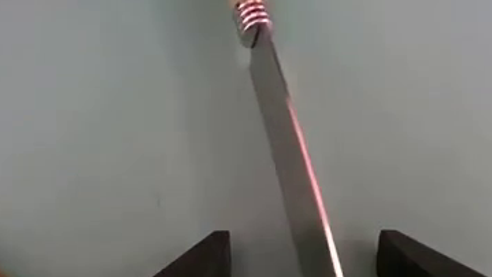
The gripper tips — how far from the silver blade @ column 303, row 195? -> The fingertips are 14 millimeters from the silver blade @ column 303, row 195.
